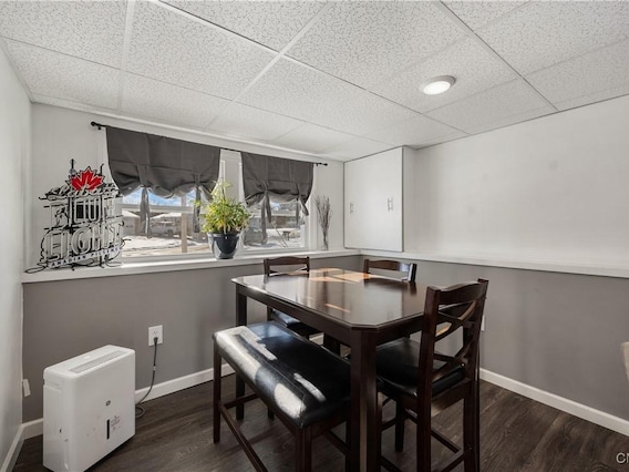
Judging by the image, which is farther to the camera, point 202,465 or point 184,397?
point 184,397

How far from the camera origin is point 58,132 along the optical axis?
1992 millimetres

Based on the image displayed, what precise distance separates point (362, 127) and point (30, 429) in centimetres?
308

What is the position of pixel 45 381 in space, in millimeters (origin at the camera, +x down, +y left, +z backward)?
(751, 1387, -1485)

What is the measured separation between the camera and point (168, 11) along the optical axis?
1174 mm

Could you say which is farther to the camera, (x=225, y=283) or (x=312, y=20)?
(x=225, y=283)

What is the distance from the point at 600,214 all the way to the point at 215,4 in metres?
2.66

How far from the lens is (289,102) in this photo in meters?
2.02

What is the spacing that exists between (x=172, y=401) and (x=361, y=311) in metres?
1.76

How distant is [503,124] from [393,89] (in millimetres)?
1242

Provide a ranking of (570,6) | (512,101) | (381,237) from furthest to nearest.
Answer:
(381,237) → (512,101) → (570,6)

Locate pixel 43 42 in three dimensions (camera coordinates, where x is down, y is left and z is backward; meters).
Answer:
(-0.89, 1.25, -1.33)

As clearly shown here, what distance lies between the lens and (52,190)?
195cm

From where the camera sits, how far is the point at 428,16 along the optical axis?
1235 mm

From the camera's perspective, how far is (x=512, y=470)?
61.4 inches

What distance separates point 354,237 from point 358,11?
259 cm

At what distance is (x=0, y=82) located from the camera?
1340 millimetres

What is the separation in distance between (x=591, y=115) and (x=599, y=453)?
2121 mm

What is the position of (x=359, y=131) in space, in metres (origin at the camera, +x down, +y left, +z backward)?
(-0.92, -0.39, -2.61)

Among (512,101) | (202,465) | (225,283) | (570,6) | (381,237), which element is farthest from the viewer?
(381,237)

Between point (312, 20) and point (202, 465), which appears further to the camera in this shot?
point (202, 465)

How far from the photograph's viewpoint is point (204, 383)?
7.79 ft

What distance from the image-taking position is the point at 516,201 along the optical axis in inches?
98.2
